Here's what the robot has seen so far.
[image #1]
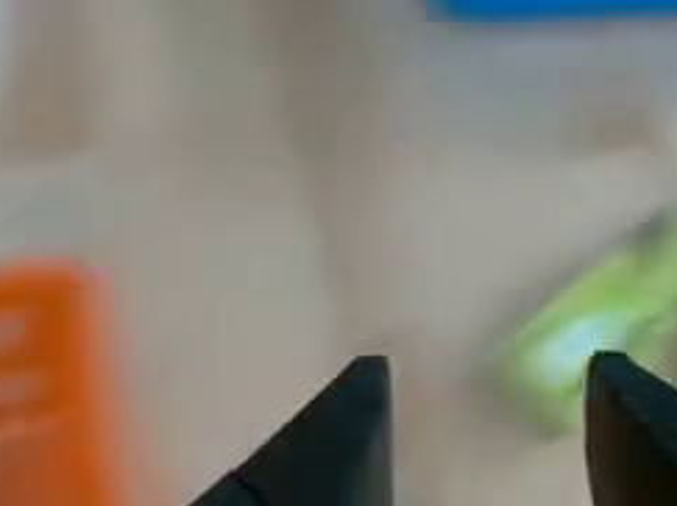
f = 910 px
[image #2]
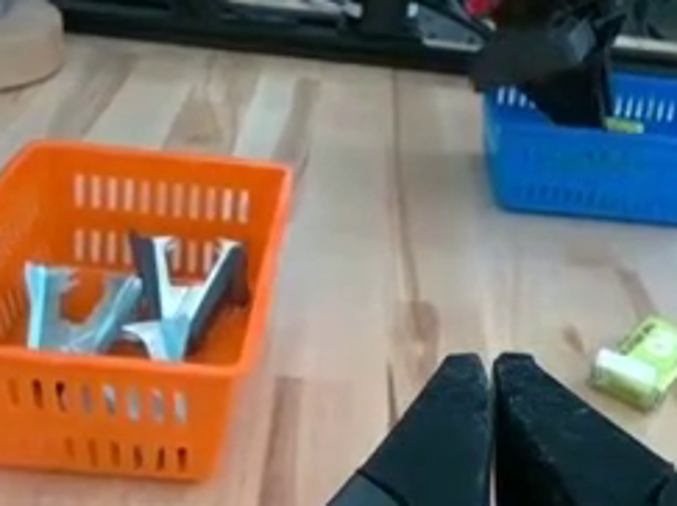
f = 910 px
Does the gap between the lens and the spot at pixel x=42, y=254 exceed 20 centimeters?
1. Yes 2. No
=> 1.
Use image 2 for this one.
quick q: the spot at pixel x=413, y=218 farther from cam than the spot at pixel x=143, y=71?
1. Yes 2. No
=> 2.
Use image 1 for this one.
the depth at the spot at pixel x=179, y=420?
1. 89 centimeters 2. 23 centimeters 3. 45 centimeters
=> 2.
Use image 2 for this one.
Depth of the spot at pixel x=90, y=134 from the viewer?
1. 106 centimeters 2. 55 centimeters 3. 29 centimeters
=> 2.
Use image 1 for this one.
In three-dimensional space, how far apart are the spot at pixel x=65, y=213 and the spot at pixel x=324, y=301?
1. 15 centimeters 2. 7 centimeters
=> 2.
